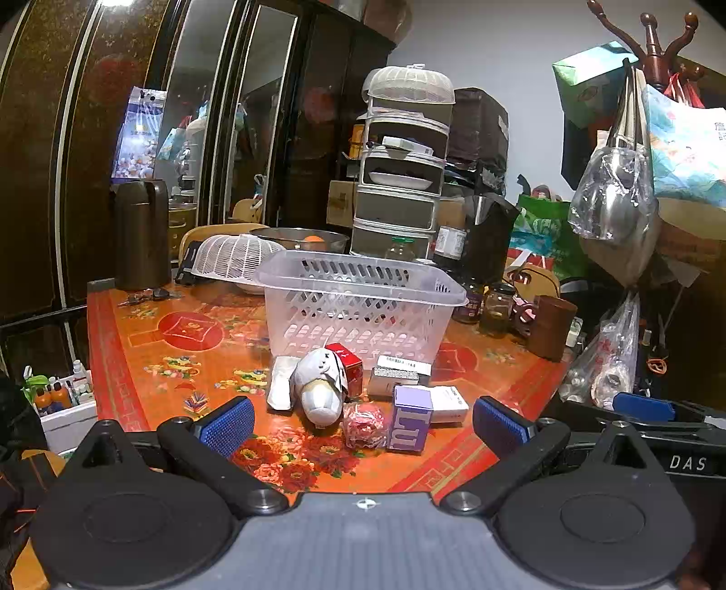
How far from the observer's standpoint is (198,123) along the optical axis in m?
1.03

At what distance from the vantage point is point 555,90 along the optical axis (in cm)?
108.9

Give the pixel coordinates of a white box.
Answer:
[448,404]

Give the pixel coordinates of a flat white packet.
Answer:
[281, 381]

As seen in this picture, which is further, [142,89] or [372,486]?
[142,89]

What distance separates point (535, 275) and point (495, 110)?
0.72 m

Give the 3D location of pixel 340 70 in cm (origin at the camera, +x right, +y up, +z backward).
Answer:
(-11.4, 128.1, -137.1)

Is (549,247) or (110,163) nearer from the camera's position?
(110,163)

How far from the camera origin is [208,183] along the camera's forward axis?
118.5 cm

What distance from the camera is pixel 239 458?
0.949 ft

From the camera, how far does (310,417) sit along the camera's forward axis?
332 millimetres

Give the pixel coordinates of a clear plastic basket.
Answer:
(358, 304)

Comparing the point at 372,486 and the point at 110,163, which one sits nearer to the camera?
the point at 372,486

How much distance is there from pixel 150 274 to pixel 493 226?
0.83m

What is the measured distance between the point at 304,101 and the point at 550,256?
1252mm

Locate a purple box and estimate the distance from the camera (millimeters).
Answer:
(410, 418), 315 millimeters

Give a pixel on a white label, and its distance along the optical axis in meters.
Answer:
(404, 365), 0.432 meters

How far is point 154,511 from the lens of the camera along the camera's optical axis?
4.8 cm

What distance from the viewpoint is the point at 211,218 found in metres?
1.26

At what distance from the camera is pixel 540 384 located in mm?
505

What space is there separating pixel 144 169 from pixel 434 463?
118.9 cm

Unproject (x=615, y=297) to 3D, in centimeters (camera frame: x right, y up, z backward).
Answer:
(79.1, 7.6, -84.2)

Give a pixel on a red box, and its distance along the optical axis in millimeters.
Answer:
[347, 363], 386 millimeters
